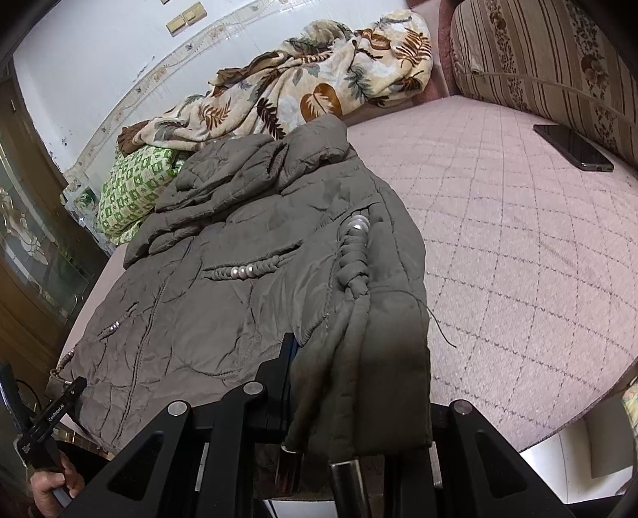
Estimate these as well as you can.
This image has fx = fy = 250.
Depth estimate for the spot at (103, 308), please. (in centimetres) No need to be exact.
32 cm, roughly.
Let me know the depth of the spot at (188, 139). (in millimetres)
The camera is 604 mm from the spot at (188, 139).
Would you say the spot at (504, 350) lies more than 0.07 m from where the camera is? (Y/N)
Y
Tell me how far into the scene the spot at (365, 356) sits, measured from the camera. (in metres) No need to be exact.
Depth: 0.08 m.
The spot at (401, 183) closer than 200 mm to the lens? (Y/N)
N
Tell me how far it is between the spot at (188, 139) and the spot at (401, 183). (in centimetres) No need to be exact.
Straight line: 64 cm.
